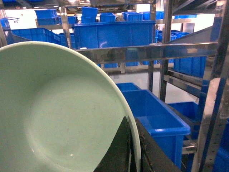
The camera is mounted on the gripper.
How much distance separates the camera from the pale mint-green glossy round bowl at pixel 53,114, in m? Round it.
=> roughly 0.12 m
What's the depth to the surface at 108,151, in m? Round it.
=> roughly 0.07 m
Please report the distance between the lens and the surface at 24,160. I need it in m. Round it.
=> roughly 0.12 m
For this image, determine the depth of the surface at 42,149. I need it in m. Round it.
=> roughly 0.13 m
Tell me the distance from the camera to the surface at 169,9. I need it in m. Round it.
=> roughly 1.02 m
